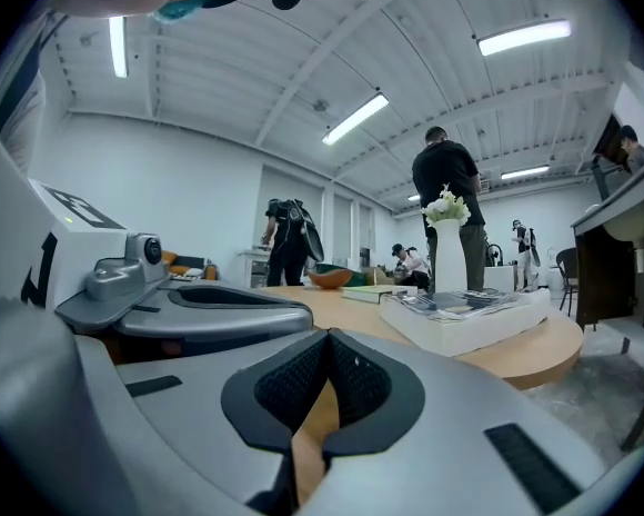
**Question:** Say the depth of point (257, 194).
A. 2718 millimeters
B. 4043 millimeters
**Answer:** A

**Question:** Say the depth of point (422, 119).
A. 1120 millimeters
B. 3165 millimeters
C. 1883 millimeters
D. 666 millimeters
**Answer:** C

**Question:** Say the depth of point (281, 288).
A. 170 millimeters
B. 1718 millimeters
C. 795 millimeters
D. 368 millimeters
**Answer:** C

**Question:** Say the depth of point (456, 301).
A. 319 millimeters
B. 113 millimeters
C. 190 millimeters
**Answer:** C

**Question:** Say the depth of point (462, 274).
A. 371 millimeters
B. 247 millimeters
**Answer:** A

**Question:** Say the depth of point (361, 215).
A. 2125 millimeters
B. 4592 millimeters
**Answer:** B

